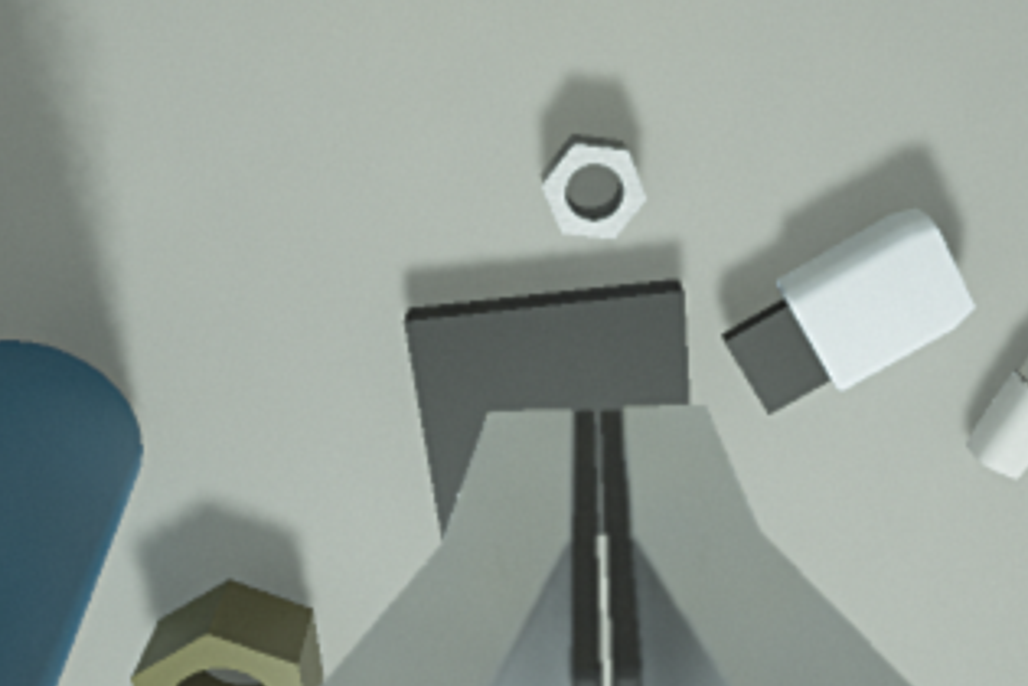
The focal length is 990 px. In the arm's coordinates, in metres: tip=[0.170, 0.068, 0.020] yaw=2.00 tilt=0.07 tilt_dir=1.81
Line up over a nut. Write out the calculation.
Nut: at (598, 213)
Going straight down, the gripper lands at: (554, 198)
Gap right in the picture ≈ 0.010 m
Gap up in the picture ≈ -0.005 m
Picture right, in the arm's axes = (cos(yaw), sin(yaw)) = (cos(2.00), sin(2.00)) = (-0.416, 0.909)
Picture up, in the arm's axes = (-sin(yaw), cos(yaw)) = (-0.909, -0.416)
Move = gap right * picture right + gap up * picture up = 0.010 * (-0.416, 0.909) + (-0.005) * (-0.909, -0.416) = (0.000, 0.011) m
Goal = tip + move = (0.170, 0.068) + (0.000, 0.011) = (0.170, 0.079) m
Distance to move = sqrt(0.000^2 + 0.011^2) = 0.011 m
Already lined up (within 0.02 m)? 0.011 < 0.02, so yes
